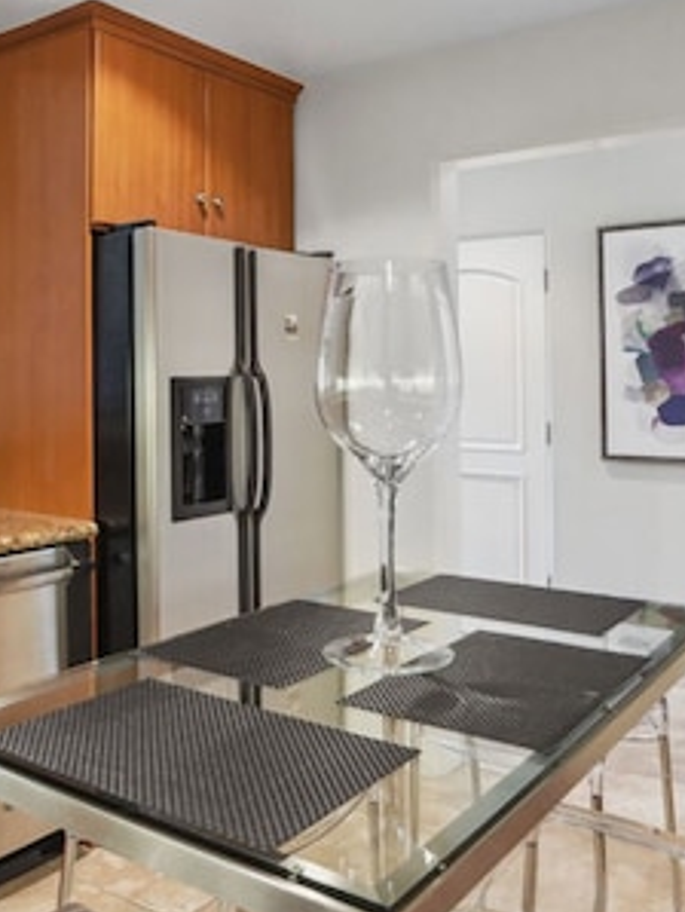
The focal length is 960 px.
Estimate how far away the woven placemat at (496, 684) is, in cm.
123.0
